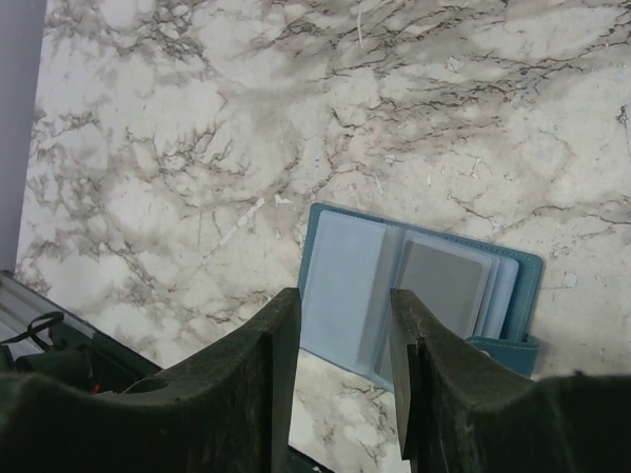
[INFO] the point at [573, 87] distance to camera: 221 mm.
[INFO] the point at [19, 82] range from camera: 680 mm.
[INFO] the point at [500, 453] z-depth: 44 mm.
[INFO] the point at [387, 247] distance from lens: 277 mm.
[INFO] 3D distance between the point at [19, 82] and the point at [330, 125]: 565 mm.
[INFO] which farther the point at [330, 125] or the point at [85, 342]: The point at [85, 342].
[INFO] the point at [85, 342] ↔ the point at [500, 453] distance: 558 mm.
